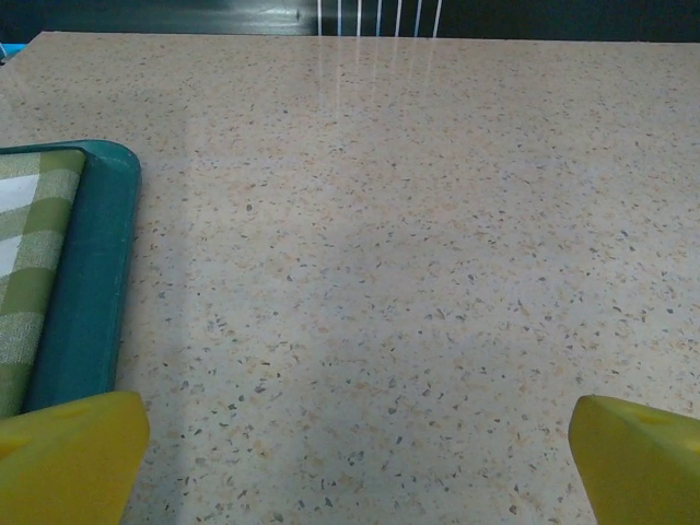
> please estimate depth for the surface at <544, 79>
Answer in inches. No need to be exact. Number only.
14
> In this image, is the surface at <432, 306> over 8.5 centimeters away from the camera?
Yep.
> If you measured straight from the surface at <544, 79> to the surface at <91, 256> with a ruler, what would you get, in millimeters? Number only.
362
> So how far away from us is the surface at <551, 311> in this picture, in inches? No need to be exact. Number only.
8
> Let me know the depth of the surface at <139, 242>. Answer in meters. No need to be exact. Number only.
0.22
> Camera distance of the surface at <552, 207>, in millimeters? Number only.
250
